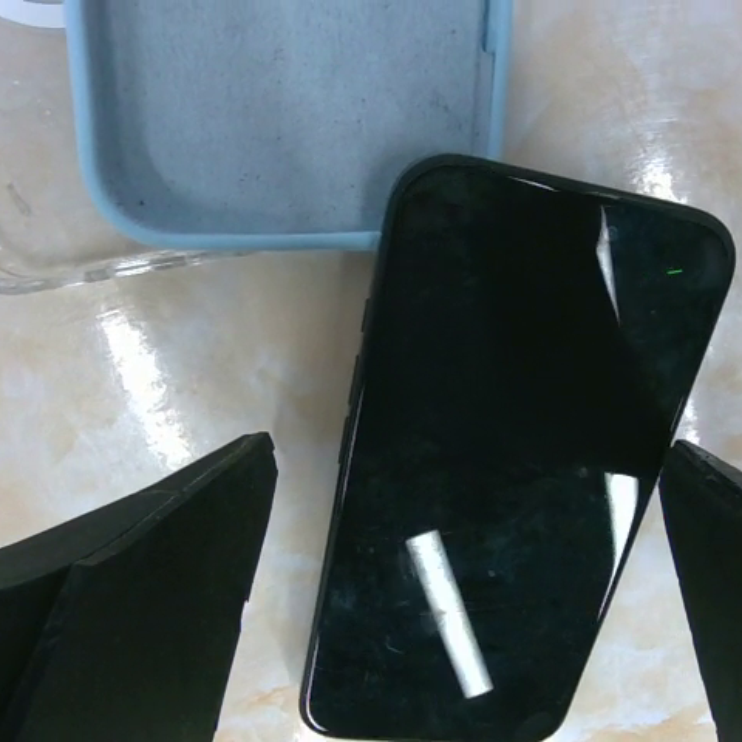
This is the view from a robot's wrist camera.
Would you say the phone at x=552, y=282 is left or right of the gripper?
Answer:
The answer is right.
